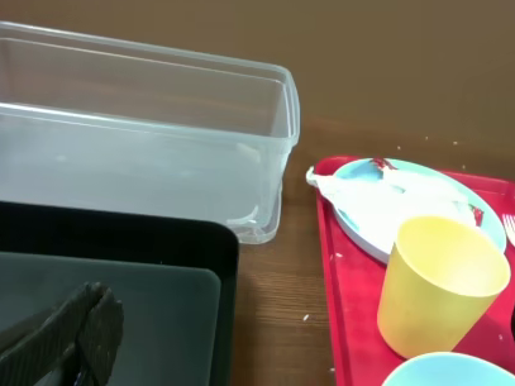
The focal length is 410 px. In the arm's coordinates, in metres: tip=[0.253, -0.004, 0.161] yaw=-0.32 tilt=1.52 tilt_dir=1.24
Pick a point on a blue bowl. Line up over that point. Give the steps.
Blue bowl: at (458, 365)
Spot straight below the gripper: below the image
Offset right in the image ≈ 0.112 m
Offset up in the image ≈ 0.085 m
Image right, in the arm's axes = (cos(yaw), sin(yaw)) = (cos(-0.32), sin(-0.32)) = (0.949, -0.315)
Image up, in the arm's axes = (-sin(yaw), cos(yaw)) = (0.315, 0.949)
Move = offset right * image right + offset up * image up = 0.112 * (0.949, -0.315) + 0.085 * (0.315, 0.949) = (0.133, 0.045) m
Target = tip + move = (0.253, -0.004) + (0.133, 0.045) = (0.386, 0.041) m
Distance to move = sqrt(0.133^2 + 0.045^2) = 0.140 m
Already lined up (within 0.02 m)? 0.140 >= 0.02, so no
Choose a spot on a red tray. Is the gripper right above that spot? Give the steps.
Red tray: at (365, 360)
Spot straight below the gripper: below the image
Offset right in the image ≈ 0.069 m
Offset up in the image ≈ 0.112 m
Image right, in the arm's axes = (cos(yaw), sin(yaw)) = (cos(-0.32), sin(-0.32)) = (0.949, -0.315)
Image up, in the arm's axes = (-sin(yaw), cos(yaw)) = (0.315, 0.949)
Move = offset right * image right + offset up * image up = 0.069 * (0.949, -0.315) + 0.112 * (0.315, 0.949) = (0.101, 0.085) m
Target = tip + move = (0.253, -0.004) + (0.101, 0.085) = (0.354, 0.081) m
Distance to move = sqrt(0.101^2 + 0.085^2) = 0.132 m
Lined up (within 0.02 m)? 0.132 >= 0.02, so no
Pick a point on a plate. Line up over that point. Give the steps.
Plate: at (359, 170)
Spot straight below the gripper: below the image
Offset right in the image ≈ 0.082 m
Offset up in the image ≈ 0.343 m
Image right, in the arm's axes = (cos(yaw), sin(yaw)) = (cos(-0.32), sin(-0.32)) = (0.949, -0.315)
Image up, in the arm's axes = (-sin(yaw), cos(yaw)) = (0.315, 0.949)
Move = offset right * image right + offset up * image up = 0.082 * (0.949, -0.315) + 0.343 * (0.315, 0.949) = (0.186, 0.300) m
Target = tip + move = (0.253, -0.004) + (0.186, 0.300) = (0.439, 0.296) m
Distance to move = sqrt(0.186^2 + 0.300^2) = 0.353 m
Already lined up (within 0.02 m)? 0.353 >= 0.02, so no
